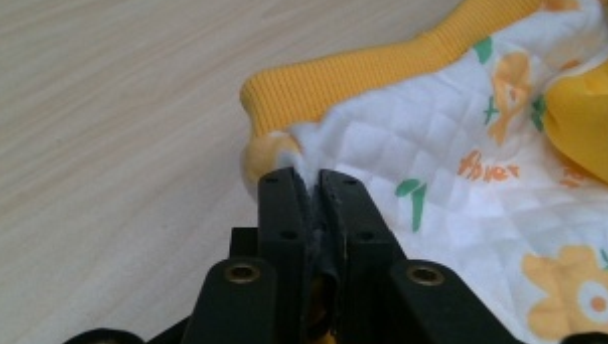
Q: From where this photo was taken, how far away is the point at <286, 300>?
A: 7.7 centimetres
Q: Between the point at <35, 5> and the point at <524, 149>, which is nearer the lens?
A: the point at <524, 149>
Q: please estimate depth for the point at <286, 161>
A: 10.5 centimetres
Q: Which is nearest the camera out of the point at <240, 31> and the point at <361, 222>?
A: the point at <361, 222>
Q: How far away from the viewer does the point at <190, 17> sit?
A: 22.4 centimetres
